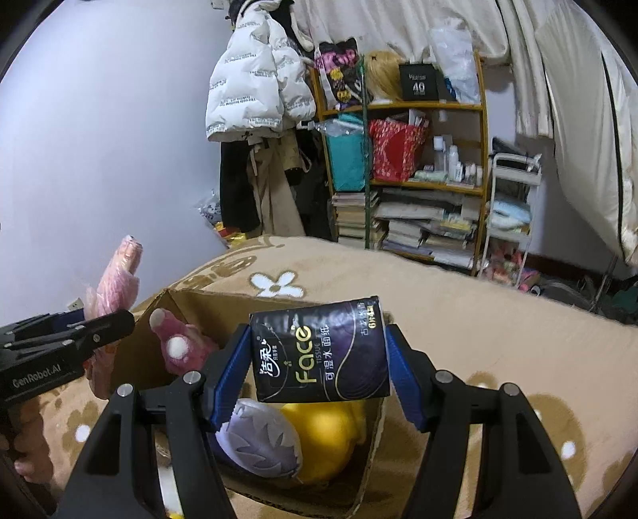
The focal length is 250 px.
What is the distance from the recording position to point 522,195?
0.771 m

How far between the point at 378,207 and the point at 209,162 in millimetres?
912

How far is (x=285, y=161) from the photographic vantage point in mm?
1079

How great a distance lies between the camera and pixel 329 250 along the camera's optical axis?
519 millimetres

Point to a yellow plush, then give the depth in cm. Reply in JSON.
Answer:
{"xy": [327, 435], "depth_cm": 15.0}

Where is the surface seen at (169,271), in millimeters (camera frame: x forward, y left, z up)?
(1142, 789, -35)

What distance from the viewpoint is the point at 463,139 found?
86.9cm

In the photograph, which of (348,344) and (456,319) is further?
(456,319)

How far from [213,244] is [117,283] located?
126.5 cm

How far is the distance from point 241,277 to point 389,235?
0.792 m

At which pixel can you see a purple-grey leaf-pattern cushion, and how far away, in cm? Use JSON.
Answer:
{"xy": [259, 439], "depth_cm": 11.5}

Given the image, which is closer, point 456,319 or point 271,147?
point 456,319

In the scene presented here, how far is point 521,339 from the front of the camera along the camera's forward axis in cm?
23.4

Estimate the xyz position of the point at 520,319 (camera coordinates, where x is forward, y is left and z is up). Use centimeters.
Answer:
(26.2, -29.6, -8.0)

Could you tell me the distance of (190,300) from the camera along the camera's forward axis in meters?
0.245

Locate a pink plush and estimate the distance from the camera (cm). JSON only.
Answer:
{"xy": [180, 347], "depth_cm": 17.9}

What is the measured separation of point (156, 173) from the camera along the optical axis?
0.961m

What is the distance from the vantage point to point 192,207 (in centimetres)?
116.3

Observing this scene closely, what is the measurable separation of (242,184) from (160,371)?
38.31 inches

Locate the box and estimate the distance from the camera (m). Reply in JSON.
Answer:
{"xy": [191, 304], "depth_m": 0.249}

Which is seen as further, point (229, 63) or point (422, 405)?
point (229, 63)
